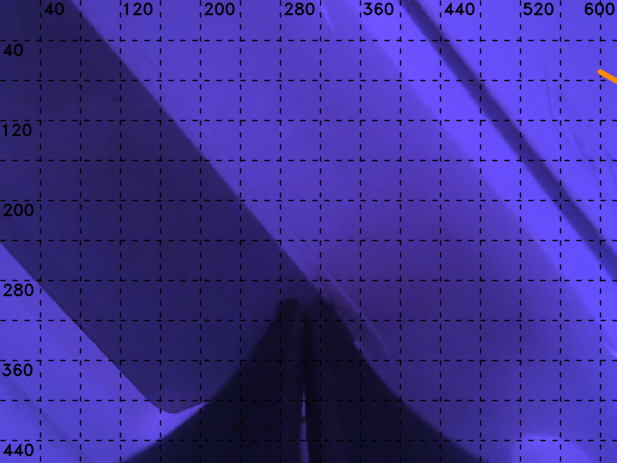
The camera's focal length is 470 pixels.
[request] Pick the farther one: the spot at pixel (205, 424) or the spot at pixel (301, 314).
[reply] spot at pixel (301, 314)
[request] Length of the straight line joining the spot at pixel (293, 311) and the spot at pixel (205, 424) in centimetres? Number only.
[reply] 4.4
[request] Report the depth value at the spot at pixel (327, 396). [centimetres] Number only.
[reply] 7.7
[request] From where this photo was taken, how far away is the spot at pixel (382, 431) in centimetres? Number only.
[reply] 6.6
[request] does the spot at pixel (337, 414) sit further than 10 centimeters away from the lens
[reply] no
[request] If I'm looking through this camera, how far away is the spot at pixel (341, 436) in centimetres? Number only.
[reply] 6.5
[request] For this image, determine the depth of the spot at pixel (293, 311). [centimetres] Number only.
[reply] 10.9
